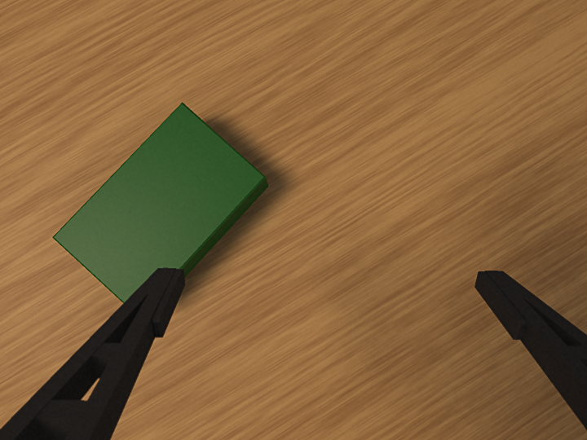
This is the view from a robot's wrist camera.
**Question:** i need the depth for the box at column 162, row 205
[A] 171 mm
[B] 337 mm
[C] 87 mm
**Answer:** A

**Question:** What depth would a depth sensor at the camera report for the point at column 295, row 408?
[A] 299 mm
[B] 78 mm
[C] 191 mm
[D] 122 mm
**Answer:** C

**Question:** In this picture, how far from the camera is the point at column 516, row 274?
[A] 129 mm
[B] 306 mm
[C] 199 mm
**Answer:** C

**Question:** Distance from camera to the point at column 128, row 33: does it exceed 100 mm?
[A] Yes
[B] No
**Answer:** A

**Question:** Depth reading at the point at column 365, row 227?
[A] 199 mm
[B] 360 mm
[C] 650 mm
**Answer:** A

